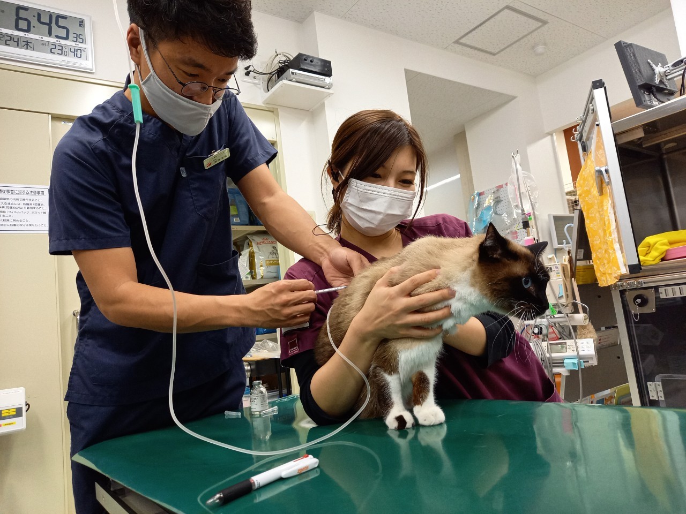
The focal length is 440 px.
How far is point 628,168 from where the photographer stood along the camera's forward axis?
2.74 m

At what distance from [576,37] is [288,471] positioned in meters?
5.35

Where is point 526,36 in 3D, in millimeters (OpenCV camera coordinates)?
(1885, -2265, 4547)

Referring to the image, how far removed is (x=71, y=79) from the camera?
2.80 m

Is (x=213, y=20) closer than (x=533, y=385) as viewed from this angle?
Yes

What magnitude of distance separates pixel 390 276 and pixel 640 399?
2.01m

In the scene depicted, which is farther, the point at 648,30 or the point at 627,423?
the point at 648,30

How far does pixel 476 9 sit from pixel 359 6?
3.56 feet

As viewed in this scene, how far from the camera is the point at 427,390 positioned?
3.51 feet

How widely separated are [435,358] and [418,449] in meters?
0.35

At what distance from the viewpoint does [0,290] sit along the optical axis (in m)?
2.42

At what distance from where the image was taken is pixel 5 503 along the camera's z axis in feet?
7.41

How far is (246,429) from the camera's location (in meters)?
1.15

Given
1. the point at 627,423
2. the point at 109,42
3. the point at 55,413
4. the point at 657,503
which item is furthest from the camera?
the point at 109,42

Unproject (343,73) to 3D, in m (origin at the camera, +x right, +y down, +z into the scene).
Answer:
(0.00, -1.60, 3.84)

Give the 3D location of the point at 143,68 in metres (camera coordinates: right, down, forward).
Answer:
(-0.51, -0.49, 1.14)

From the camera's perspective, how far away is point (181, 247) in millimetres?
1258

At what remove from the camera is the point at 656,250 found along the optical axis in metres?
2.15

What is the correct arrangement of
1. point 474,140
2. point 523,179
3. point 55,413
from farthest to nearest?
point 474,140, point 523,179, point 55,413

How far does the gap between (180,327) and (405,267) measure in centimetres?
56

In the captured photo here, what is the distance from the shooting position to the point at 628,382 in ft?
8.21

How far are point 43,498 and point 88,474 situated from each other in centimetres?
163

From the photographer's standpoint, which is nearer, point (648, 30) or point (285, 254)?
point (285, 254)
